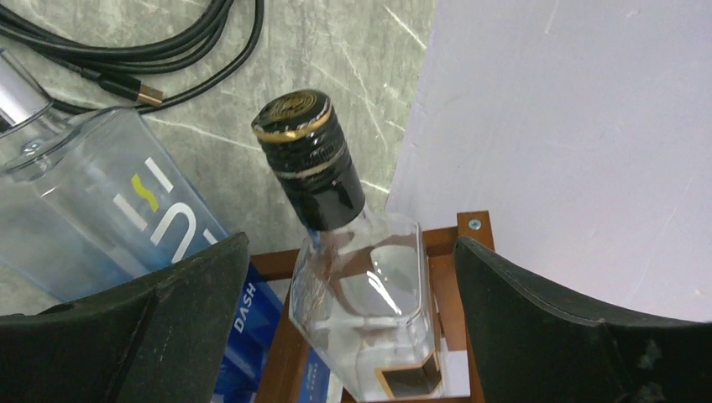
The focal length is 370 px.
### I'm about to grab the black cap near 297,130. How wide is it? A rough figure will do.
3 centimeters

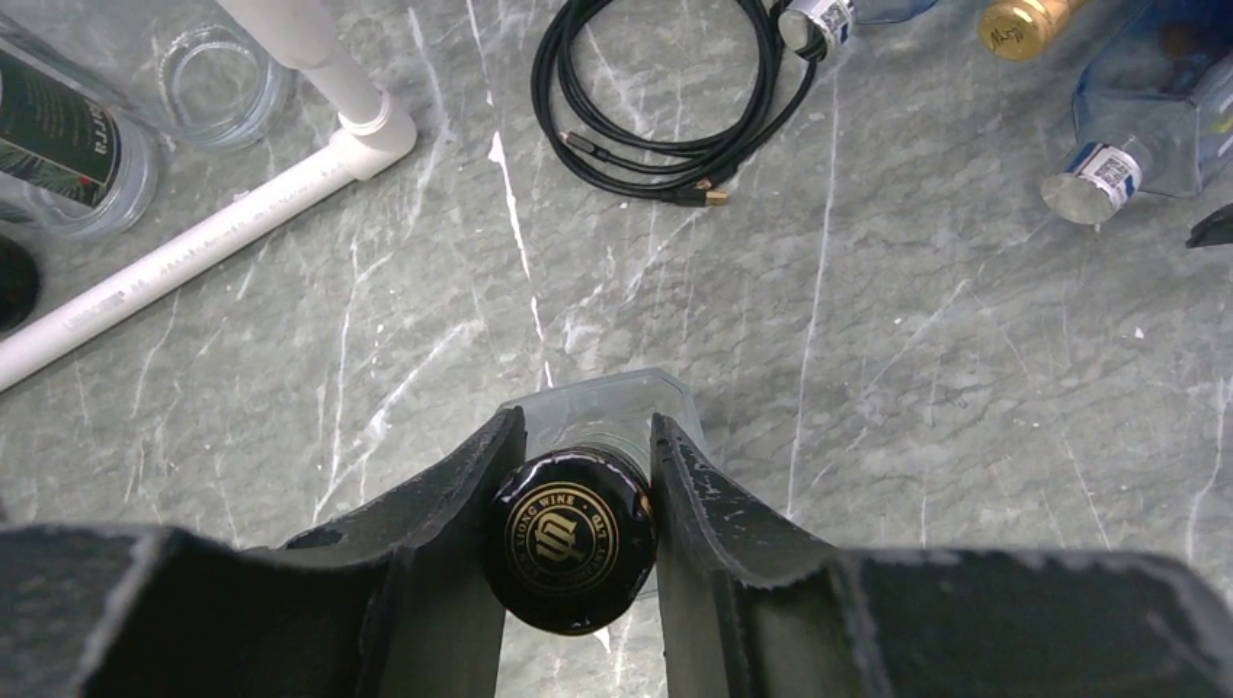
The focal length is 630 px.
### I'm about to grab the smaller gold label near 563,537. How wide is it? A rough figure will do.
2 centimeters

